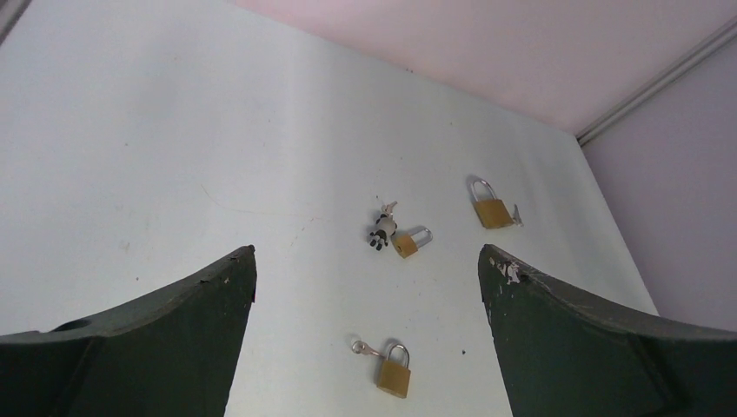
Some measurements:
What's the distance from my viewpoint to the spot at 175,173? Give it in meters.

~0.437 meters

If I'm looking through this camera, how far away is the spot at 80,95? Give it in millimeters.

~432 millimeters

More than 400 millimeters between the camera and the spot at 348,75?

yes

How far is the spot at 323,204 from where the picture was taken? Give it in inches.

~20.1 inches

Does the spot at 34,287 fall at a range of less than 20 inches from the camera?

yes

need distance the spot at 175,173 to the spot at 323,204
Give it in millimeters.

~185 millimeters

